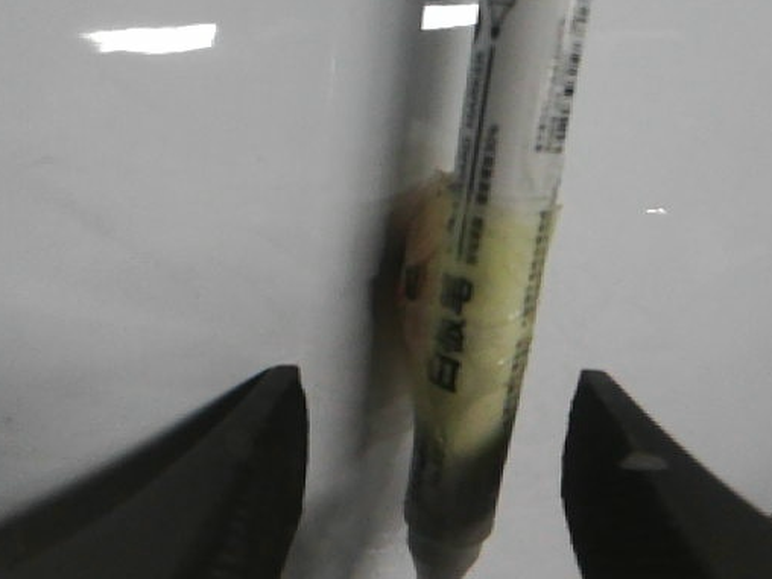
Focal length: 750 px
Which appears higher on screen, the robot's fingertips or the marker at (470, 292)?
The marker at (470, 292)
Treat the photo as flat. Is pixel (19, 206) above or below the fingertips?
Above
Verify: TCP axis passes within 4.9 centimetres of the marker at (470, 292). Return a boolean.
True
